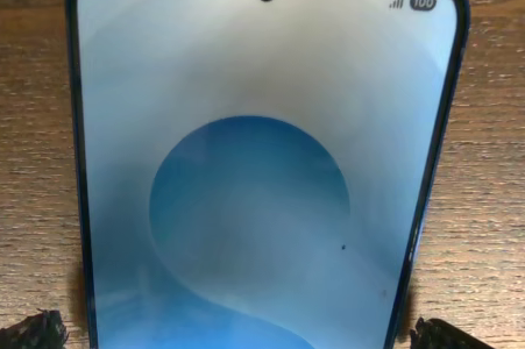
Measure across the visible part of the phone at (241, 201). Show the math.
Real span ≈ 8.4 cm
Edges: (79, 201), (426, 201)
Apparent span = 426 - 79 = 347 px
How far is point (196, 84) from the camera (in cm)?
8.2
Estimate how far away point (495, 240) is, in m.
0.094
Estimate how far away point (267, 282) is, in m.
0.095
